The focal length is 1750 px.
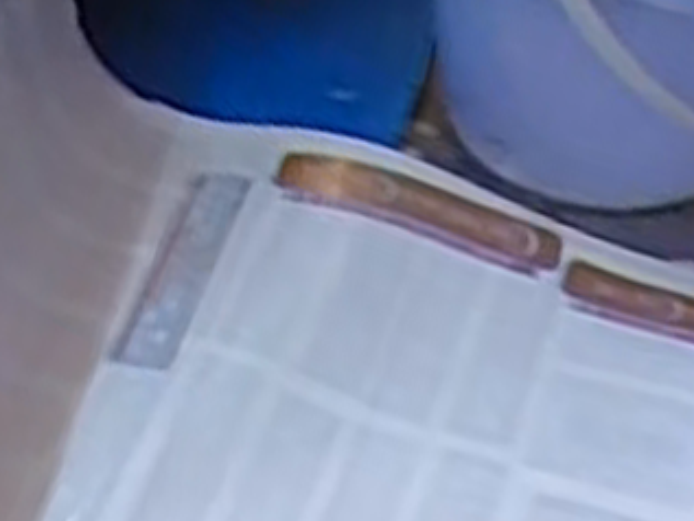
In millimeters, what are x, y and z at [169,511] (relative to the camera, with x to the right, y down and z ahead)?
(-46, 65, 449)

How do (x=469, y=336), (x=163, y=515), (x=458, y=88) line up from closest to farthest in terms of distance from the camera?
(x=163, y=515), (x=469, y=336), (x=458, y=88)

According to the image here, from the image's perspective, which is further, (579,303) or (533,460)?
(579,303)

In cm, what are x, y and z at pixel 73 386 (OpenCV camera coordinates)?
(-7.7, 3.5, 48.8)

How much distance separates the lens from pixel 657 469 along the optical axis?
48.1 centimetres

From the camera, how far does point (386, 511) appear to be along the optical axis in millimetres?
460

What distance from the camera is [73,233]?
521mm

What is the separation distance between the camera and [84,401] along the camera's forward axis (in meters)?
0.485

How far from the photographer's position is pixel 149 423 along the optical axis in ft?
1.556

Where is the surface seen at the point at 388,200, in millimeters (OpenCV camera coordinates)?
(13, -19, 543)

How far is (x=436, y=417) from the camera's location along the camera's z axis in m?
0.490

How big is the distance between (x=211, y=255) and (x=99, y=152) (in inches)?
2.02

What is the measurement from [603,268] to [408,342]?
7.7 cm

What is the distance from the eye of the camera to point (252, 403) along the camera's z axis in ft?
1.577

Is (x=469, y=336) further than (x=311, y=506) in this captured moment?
Yes

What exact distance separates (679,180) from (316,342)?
5.45 inches

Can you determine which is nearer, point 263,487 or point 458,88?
point 263,487

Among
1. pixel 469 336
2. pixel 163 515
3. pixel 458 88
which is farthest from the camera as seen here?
pixel 458 88

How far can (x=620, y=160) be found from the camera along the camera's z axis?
0.559 meters

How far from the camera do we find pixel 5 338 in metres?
0.485

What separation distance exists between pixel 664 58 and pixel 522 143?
81mm

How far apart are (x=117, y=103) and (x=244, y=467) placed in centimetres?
14.5

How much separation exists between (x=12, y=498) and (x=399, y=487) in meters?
0.103
